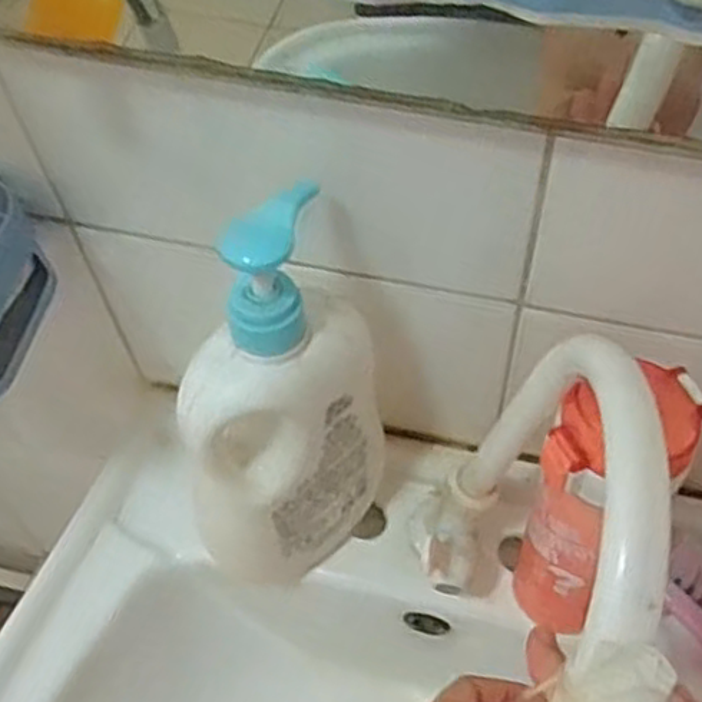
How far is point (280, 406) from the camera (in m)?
0.431
